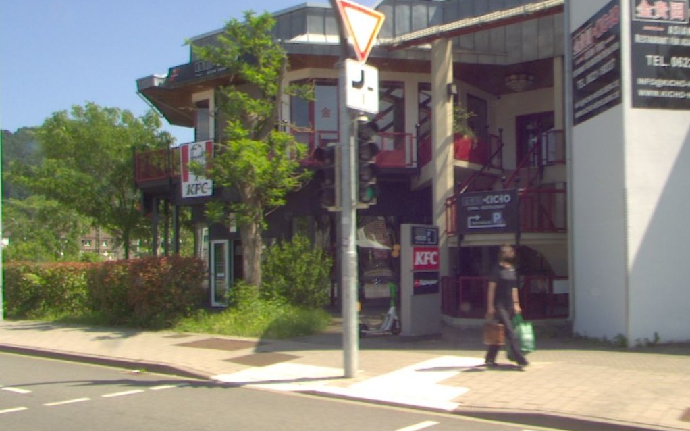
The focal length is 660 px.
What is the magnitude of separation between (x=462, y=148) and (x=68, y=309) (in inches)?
433

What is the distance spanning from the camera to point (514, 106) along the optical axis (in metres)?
22.8

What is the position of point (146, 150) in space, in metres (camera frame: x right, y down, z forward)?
(-7.48, -2.38, 27.19)

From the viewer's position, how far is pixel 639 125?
10342 mm

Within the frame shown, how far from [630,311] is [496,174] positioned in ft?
30.2

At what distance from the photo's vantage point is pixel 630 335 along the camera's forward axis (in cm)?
1011

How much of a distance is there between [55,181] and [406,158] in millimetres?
12786

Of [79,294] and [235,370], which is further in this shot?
[79,294]

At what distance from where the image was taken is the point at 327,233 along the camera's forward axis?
32.5 meters

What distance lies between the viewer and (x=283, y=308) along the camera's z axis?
14.3 meters

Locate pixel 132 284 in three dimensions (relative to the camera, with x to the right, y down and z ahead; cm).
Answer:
(-457, 147, 1535)

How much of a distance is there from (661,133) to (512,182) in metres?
6.51

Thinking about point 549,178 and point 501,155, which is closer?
point 549,178

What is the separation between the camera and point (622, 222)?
10446mm

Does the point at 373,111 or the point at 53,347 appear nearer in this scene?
the point at 373,111

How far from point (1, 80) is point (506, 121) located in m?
15.1

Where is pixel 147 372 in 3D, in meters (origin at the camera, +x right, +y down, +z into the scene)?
(-2.89, 2.26, 10.36)

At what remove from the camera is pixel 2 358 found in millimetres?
12133

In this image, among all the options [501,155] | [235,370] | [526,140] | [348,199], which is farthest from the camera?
[526,140]

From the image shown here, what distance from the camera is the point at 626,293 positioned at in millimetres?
10277

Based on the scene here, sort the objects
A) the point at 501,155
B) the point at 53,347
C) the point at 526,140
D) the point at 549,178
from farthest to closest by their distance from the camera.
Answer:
the point at 526,140 → the point at 501,155 → the point at 549,178 → the point at 53,347

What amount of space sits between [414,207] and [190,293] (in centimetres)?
787

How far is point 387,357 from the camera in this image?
10206mm
